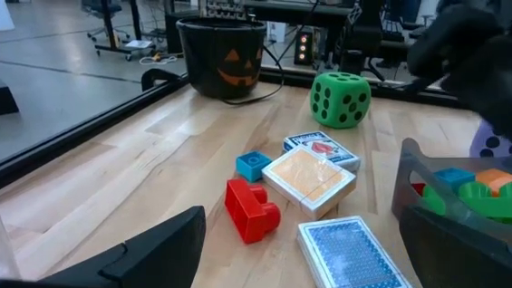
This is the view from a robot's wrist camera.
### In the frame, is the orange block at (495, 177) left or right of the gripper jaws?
right

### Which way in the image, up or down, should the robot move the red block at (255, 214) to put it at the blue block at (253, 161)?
up

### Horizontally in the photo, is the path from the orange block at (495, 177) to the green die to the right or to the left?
left

